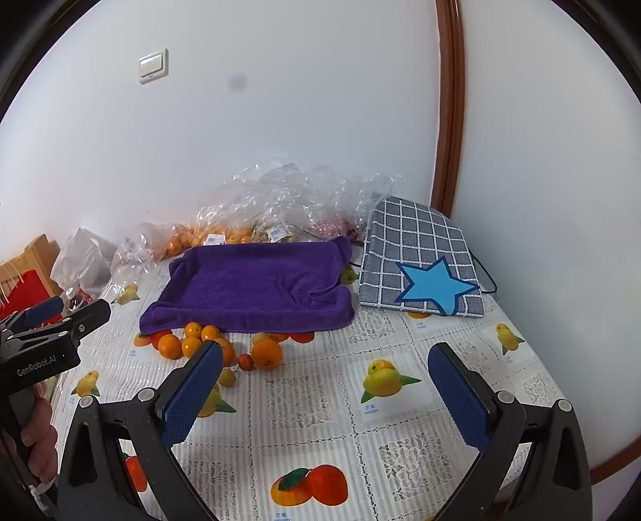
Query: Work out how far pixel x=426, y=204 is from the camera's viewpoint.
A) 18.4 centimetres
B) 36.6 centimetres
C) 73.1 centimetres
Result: C
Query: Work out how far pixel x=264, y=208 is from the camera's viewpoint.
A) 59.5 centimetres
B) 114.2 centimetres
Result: A
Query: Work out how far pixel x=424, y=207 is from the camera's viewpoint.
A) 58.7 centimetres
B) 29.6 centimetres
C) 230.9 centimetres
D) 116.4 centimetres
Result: A
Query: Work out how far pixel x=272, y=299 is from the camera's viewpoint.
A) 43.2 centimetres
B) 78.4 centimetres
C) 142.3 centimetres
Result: A
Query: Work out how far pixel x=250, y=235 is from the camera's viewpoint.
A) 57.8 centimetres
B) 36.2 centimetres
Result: A
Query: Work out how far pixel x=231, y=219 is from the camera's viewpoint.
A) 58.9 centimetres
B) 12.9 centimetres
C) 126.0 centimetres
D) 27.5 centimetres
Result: A
